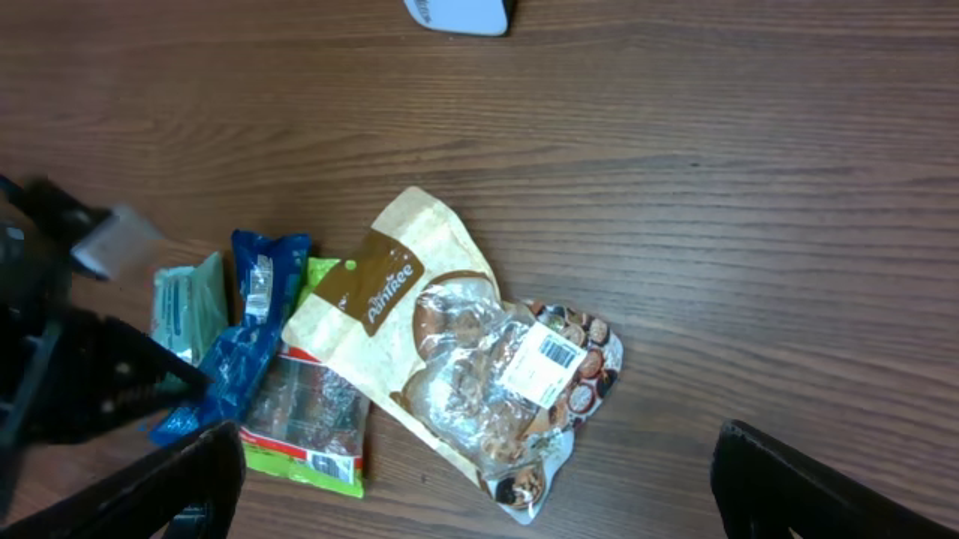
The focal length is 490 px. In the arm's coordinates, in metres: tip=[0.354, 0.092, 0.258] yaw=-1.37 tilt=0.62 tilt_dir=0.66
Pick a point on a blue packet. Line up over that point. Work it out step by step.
Blue packet: pixel (271, 259)
Spot straight below the gripper: (585, 363)
Offset right in the image: about -0.261 m
Offset up in the image: about 0.079 m
Image right, in the arm's axes = (cos(yaw), sin(yaw)) = (cos(-1.37), sin(-1.37)) = (0.199, -0.980)
Image up, in the arm's axes = (-sin(yaw), cos(yaw)) = (0.980, 0.199)
Move = offset right * image right + offset up * image up = -0.261 * (0.199, -0.980) + 0.079 * (0.980, 0.199) = (0.025, 0.272) m
Target = tip + move = (0.354, 0.092) + (0.025, 0.272) = (0.379, 0.364) m
Distance to move = sqrt(0.025^2 + 0.272^2) = 0.273 m
Lined up before moving (within 0.02 m)? 0.273 >= 0.02, so no
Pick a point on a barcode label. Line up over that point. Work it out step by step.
Barcode label: pixel (334, 464)
Spot straight below the gripper: (585, 363)
Offset right in the image: about -0.188 m
Offset up in the image: about -0.082 m
Image right, in the arm's axes = (cos(yaw), sin(yaw)) = (cos(-1.37), sin(-1.37)) = (0.199, -0.980)
Image up, in the arm's axes = (-sin(yaw), cos(yaw)) = (0.980, 0.199)
Move = offset right * image right + offset up * image up = -0.188 * (0.199, -0.980) + (-0.082) * (0.980, 0.199) = (-0.118, 0.168) m
Target = tip + move = (0.354, 0.092) + (-0.118, 0.168) = (0.236, 0.260) m
Distance to move = sqrt((-0.118)^2 + 0.168^2) = 0.205 m
Lined up before moving (within 0.02 m)? 0.205 >= 0.02, so no
